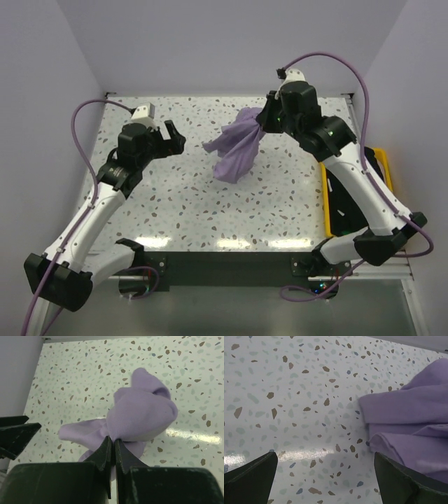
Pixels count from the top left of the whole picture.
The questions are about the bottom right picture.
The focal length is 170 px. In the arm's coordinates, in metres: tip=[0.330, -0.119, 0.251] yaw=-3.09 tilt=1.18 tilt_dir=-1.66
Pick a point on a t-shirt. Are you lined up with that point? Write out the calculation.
T-shirt: at (417, 422)
Spot straight below the gripper: (292, 471)
Gap right in the picture ≈ 0.211 m
Gap up in the picture ≈ 0.086 m
Picture right, in the arm's axes = (cos(yaw), sin(yaw)) = (cos(-3.09), sin(-3.09)) = (-0.999, -0.052)
Picture up, in the arm's axes = (-sin(yaw), cos(yaw)) = (0.052, -0.999)
Move = gap right · picture right + gap up · picture up = 0.211 · (-0.999, -0.052) + 0.086 · (0.052, -0.999) = (-0.206, -0.097) m
New position = tip + move = (0.330, -0.119) + (-0.206, -0.097) = (0.124, -0.216) m
Length of the move = √((-0.206)² + (-0.097)²) = 0.228 m
Lined up (within 0.02 m)? 0.228 ≥ 0.02, so no
